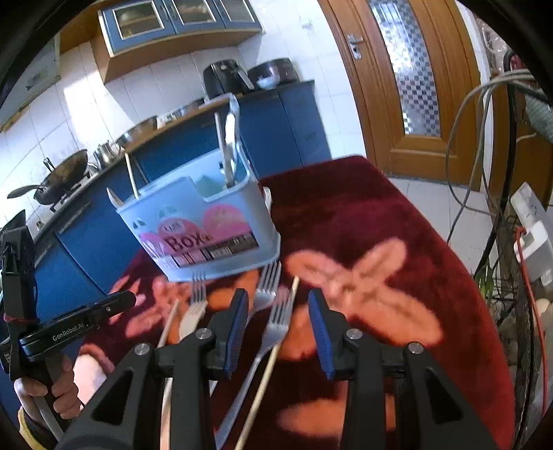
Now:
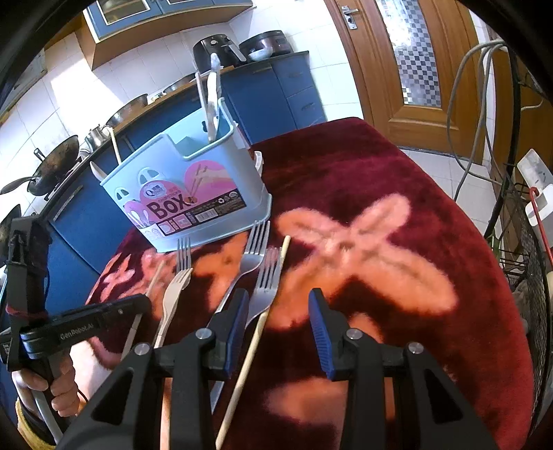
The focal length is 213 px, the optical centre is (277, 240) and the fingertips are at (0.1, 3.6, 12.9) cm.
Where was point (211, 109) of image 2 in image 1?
[228, 151]
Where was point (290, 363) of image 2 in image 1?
[299, 387]
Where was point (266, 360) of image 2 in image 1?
[279, 386]
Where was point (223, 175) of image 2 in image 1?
[239, 219]
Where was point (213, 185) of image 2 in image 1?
[230, 227]
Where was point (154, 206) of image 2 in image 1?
[171, 240]
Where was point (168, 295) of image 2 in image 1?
[184, 325]
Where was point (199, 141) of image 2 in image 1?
[215, 180]
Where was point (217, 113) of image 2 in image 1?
[235, 157]
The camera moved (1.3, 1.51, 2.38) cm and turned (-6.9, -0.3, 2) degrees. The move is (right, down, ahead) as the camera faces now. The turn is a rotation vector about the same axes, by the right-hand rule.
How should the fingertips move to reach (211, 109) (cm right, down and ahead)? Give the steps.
Match in image 1: (228, 151)
Lens distortion: too large to triangulate
Depth ≈ 19.1 cm
Right of the camera ≈ -7.2 cm
Down from the camera ≈ -14.2 cm
Offset = (right, down, depth) - fingertips = (-7.2, -14.2, 19.1) - (0.1, 3.6, 12.9) = (-7.3, -17.8, 6.2) cm
Between the fingers? no
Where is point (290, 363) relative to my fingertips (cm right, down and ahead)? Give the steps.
Match in image 1: (299, 387)
Lens distortion: too large to triangulate
Depth ≈ 11.8 cm
Right of the camera ≈ 0.8 cm
Down from the camera ≈ 7.8 cm
Offset = (right, down, depth) - fingertips = (0.8, 7.8, 11.8) - (0.1, 3.6, 12.9) = (0.7, 4.2, -1.1) cm
Between the fingers? no
